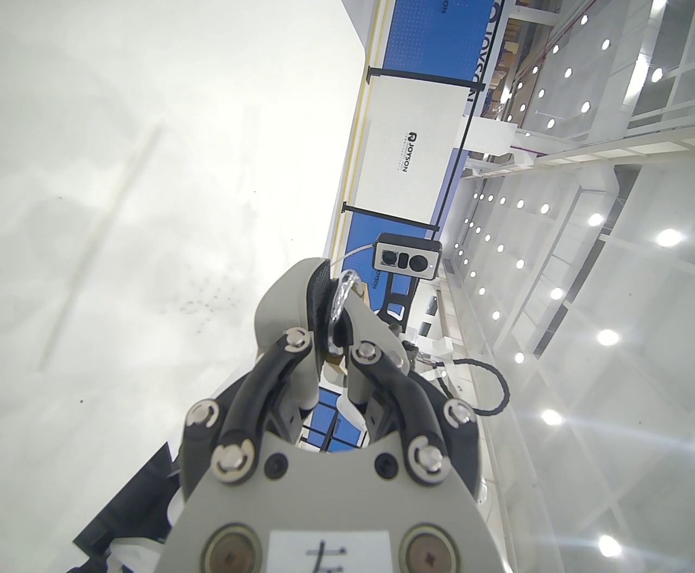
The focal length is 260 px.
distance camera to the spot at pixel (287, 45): 11.5 inches
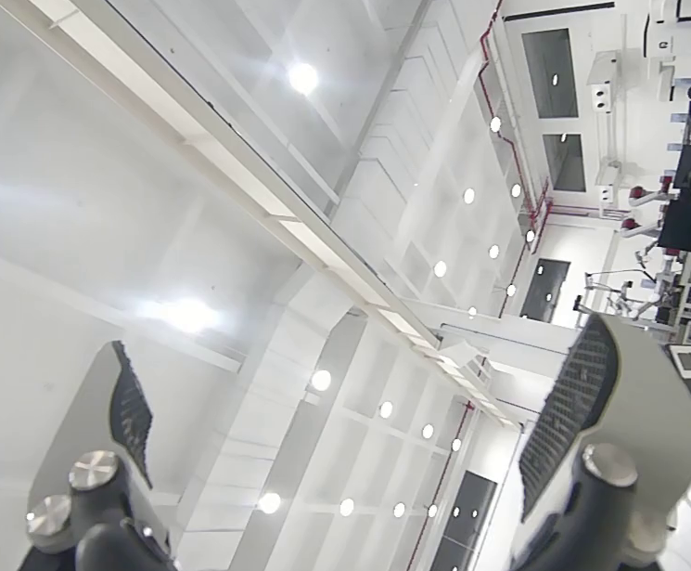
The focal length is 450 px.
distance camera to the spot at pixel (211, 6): 163.2 inches
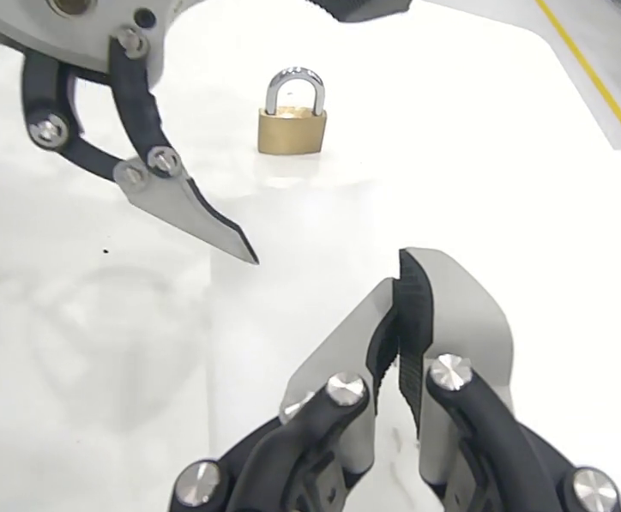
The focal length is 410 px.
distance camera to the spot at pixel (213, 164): 11.3 inches
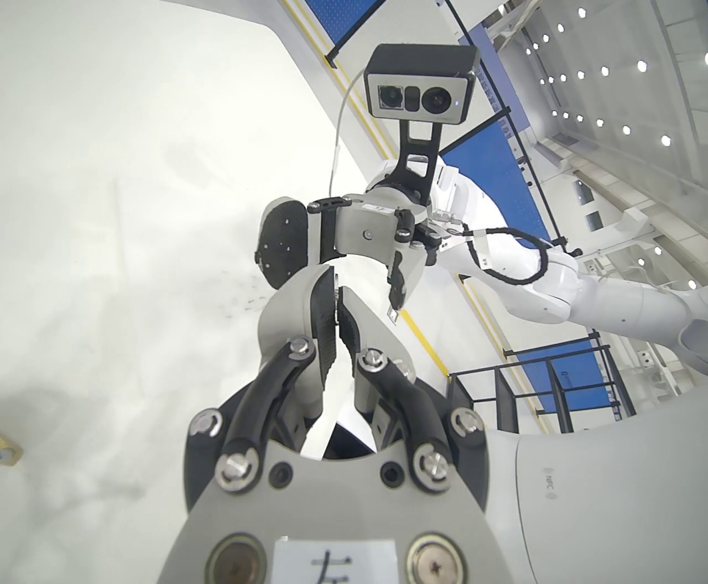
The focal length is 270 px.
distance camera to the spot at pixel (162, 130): 11.0 inches
